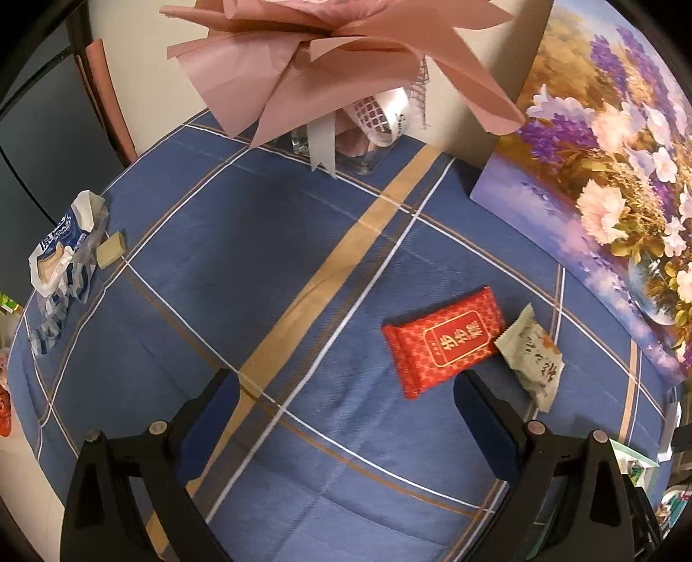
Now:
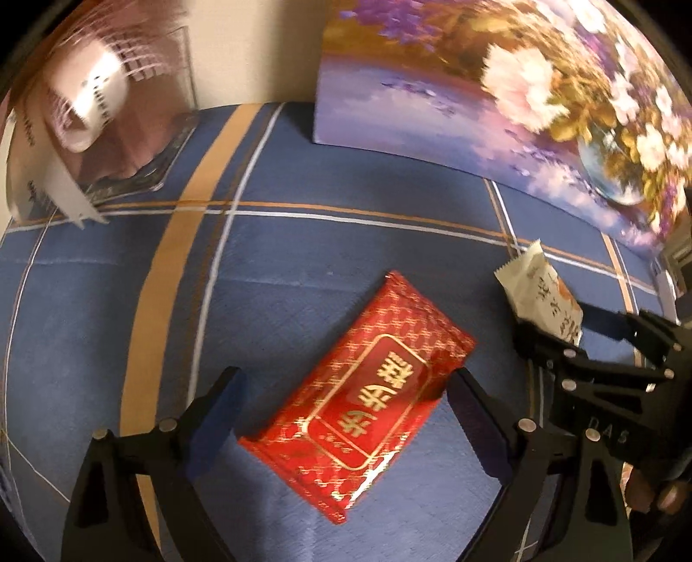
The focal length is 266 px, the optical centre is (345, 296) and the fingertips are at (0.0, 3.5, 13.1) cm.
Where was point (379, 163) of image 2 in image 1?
[500, 226]
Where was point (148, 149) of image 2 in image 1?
[369, 147]
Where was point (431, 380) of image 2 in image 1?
[487, 343]
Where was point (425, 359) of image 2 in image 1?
[489, 332]
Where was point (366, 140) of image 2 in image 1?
[498, 210]
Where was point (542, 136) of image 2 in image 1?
[604, 248]
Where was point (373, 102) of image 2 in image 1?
[512, 190]
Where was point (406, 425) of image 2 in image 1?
[469, 358]
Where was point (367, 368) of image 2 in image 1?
[462, 321]
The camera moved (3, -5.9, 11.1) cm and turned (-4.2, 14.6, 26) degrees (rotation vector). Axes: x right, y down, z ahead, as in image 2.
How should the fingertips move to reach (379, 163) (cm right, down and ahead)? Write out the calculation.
Same point in image 1: (500, 226)
Lens distortion: too large to triangulate
Depth by eye ≈ 18.1 cm
Right of the camera ≈ 2.6 cm
Down from the camera ≈ -10.1 cm
From the fingertips = (right, down, depth) - fingertips = (2.6, -10.1, 18.1) - (0.0, 3.5, 13.1) = (2.6, -13.6, 5.0) cm
Would the fingertips close on that exact spot? no
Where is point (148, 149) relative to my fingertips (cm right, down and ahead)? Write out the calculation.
Same point in image 1: (369, 147)
Lens distortion: too large to triangulate
Depth by eye ≈ 13.9 cm
Right of the camera ≈ -15.3 cm
Down from the camera ≈ -11.4 cm
From the fingertips = (right, down, depth) - fingertips = (-15.3, -11.4, 13.9) - (0.0, 3.5, 13.1) = (-15.3, -14.9, 0.8) cm
Would the fingertips close on that exact spot? no
